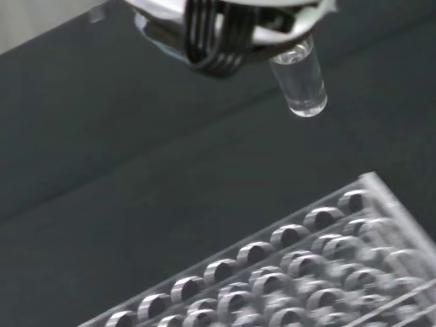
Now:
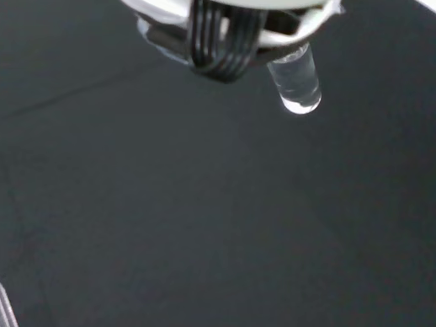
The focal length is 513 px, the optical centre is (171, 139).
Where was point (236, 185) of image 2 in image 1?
out of view
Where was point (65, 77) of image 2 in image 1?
[372, 21]
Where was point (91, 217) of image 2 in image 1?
out of view
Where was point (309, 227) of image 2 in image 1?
out of view
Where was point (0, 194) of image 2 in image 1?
[340, 140]
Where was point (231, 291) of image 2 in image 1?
out of view
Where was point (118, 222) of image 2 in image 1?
out of view
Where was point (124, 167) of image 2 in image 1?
out of view
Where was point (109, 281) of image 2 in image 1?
out of view
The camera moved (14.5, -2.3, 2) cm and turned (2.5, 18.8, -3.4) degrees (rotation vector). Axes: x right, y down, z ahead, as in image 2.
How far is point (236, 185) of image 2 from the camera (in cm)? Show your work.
In image 1: out of view, so can't triangulate
Estimated depth: about 44.4 cm
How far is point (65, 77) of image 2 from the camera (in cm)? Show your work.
In image 1: (372, 21)
Lens distortion: small
Corrected for the turn = (372, 21) rotated by (-2.5, -18.8, 3.4) degrees = (199, 58)
Parallax in x = 199 - 65 = 134 px
Pixels from centre = 199 - 171 = 28 px
Depth = (focal length * move right - pixels from centre * move ahead) / parallax = (513 * 14.5 - 28 * 2) / 134 = (7438.5 - 56) / 134 = 7382.5 / 134 = 55.1 cm
